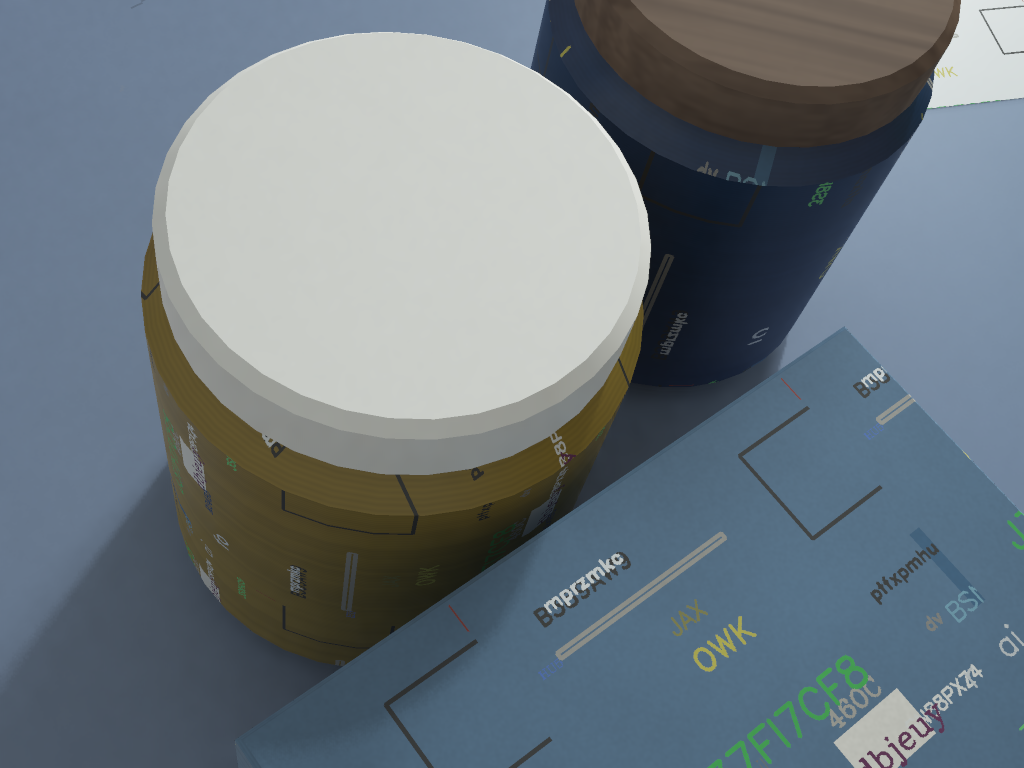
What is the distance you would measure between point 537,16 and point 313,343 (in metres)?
0.20

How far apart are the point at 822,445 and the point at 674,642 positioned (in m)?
0.04

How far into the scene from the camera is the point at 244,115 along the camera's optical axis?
0.20 m

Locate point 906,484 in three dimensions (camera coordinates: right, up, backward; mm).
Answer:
(62, -16, -208)

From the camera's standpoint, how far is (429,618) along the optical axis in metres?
0.19

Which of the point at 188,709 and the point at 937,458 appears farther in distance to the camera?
the point at 188,709

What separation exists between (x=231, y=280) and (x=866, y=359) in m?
0.10

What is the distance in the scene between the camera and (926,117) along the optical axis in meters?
0.35

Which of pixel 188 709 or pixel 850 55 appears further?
pixel 188 709

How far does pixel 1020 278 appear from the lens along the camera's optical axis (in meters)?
0.33

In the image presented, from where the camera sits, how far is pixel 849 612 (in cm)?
19.6

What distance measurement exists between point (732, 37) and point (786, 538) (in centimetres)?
8.2

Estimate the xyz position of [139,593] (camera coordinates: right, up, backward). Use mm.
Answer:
(-72, -41, -259)

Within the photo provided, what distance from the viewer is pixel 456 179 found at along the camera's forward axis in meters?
0.20

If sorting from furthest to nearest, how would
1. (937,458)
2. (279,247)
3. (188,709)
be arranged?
1. (188,709)
2. (937,458)
3. (279,247)

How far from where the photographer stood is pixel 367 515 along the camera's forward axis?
0.19 meters

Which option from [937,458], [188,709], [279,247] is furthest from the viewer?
[188,709]

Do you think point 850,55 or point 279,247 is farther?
point 850,55

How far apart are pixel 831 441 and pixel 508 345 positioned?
0.06 metres

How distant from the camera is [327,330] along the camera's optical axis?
0.18m

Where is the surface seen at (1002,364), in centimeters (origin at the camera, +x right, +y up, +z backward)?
(11.7, 0.5, -31.6)

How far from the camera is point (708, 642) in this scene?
191mm

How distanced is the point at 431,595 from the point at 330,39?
91 mm
